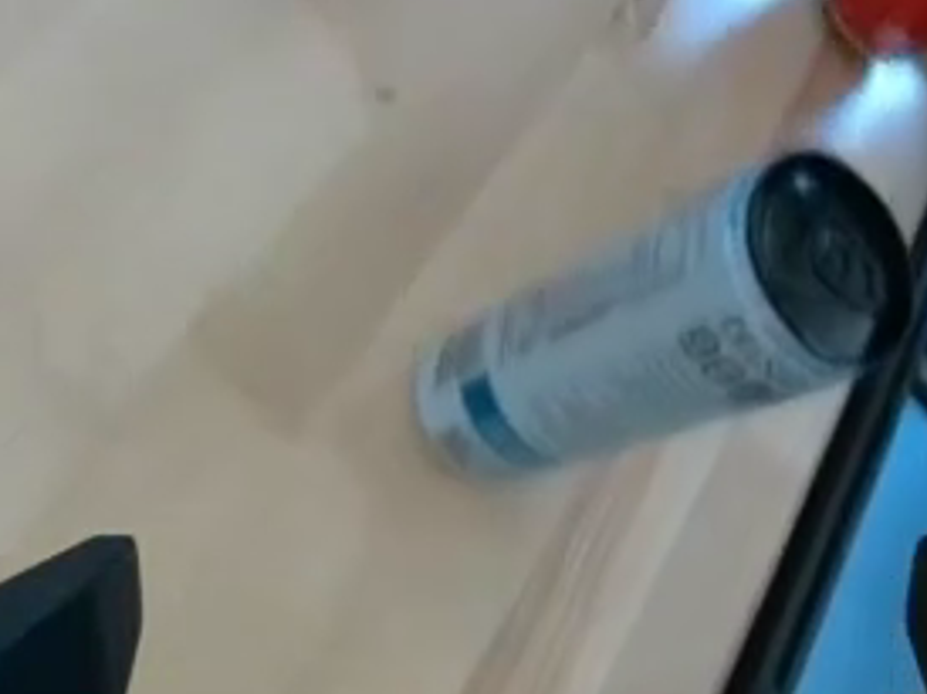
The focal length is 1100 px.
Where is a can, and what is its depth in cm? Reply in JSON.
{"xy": [745, 306], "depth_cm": 24.8}
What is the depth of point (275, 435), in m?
0.347
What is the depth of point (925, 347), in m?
0.520
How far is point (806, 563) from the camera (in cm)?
44.5
